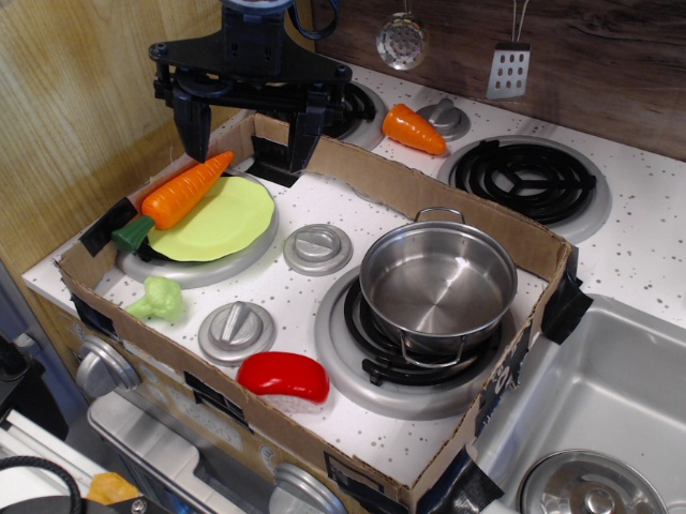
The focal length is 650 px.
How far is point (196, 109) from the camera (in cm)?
34.3
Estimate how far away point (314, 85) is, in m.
0.348
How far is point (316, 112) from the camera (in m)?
0.344
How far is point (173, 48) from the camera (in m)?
0.332
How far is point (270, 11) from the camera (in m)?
0.290
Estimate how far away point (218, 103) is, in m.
0.352
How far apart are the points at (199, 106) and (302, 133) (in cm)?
5.6
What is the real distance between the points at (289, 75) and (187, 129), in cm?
6.6
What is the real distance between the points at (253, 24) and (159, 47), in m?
0.059
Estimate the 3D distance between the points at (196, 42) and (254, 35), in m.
0.045
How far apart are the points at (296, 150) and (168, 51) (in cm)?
8.5
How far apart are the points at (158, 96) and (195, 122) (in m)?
0.024
